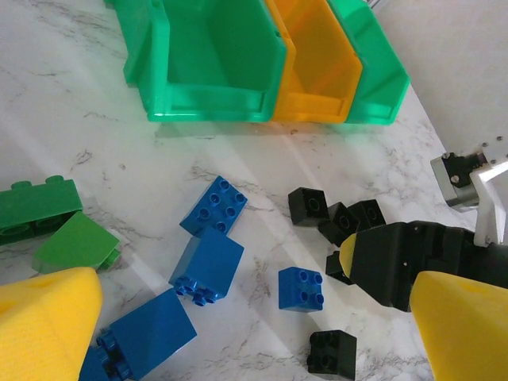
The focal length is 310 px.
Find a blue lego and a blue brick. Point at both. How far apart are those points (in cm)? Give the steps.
Blue lego: pixel (205, 270), depth ≈ 19.8 cm
Blue brick: pixel (300, 295), depth ≈ 24.2 cm
Offset in the image plane ≈ 7.4 cm
Depth offset = 24.2 − 19.8 = 4.4 cm
Straight-line distance = √(offset in the image plane² + depth offset²) = √(7.4² + 4.4²) = 8.6 cm
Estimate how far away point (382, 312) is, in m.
0.32
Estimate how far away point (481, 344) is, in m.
0.07
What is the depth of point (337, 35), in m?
0.36
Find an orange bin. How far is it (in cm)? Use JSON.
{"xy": [323, 67], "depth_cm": 37.9}
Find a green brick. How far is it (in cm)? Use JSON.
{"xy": [34, 210], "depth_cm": 16.0}
